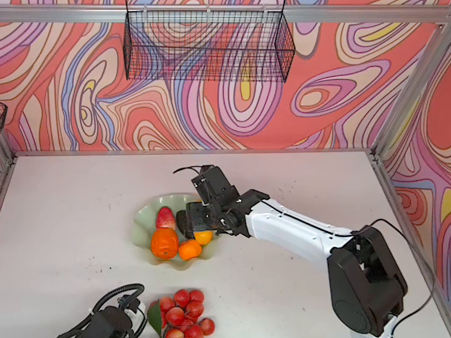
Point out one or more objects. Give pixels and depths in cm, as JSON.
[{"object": "red yellow fake peach", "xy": [165, 218], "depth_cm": 101.9}, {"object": "small orange tangerine", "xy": [188, 248], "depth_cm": 95.7}, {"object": "large orange fake fruit", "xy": [164, 241], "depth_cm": 96.0}]
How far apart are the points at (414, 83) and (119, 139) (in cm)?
87.0
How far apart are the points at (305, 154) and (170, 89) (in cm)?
49.8
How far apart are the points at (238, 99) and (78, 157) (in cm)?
54.9
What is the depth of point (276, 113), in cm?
118.0
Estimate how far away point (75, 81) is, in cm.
108.6
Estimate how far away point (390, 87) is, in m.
1.11
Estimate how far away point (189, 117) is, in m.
1.18
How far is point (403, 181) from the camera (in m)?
1.17
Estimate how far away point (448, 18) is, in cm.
92.7
